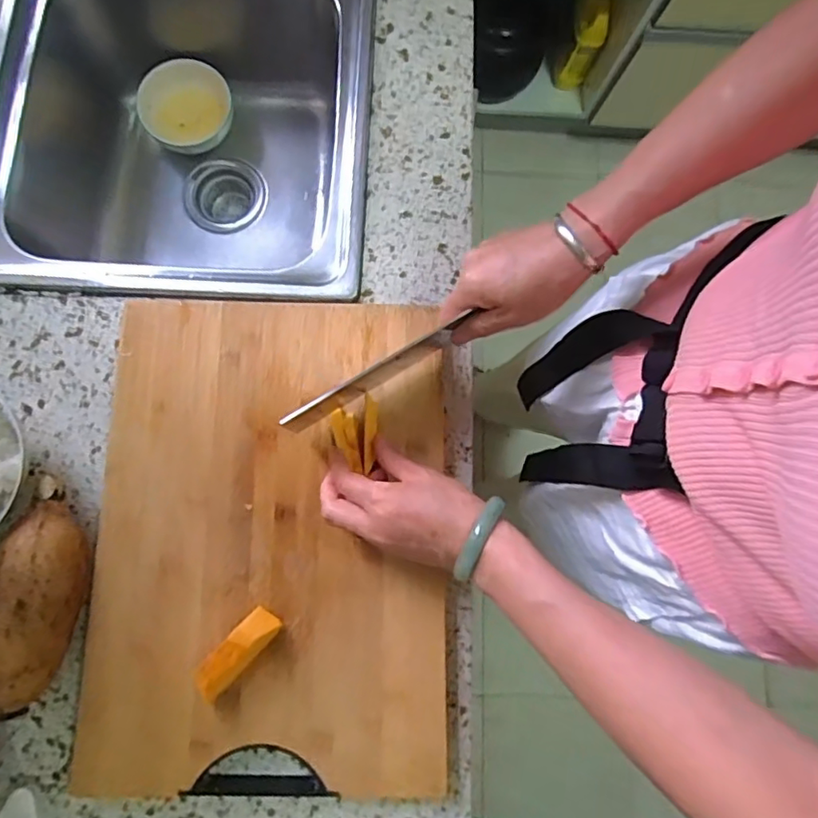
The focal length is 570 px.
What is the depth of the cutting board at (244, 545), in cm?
48.5
